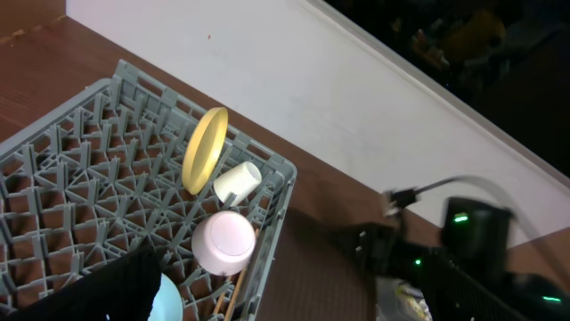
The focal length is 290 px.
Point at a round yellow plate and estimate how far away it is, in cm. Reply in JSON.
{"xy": [208, 135], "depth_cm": 55.7}
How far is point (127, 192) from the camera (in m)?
0.558
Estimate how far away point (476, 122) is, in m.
0.758
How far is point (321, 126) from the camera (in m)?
0.850
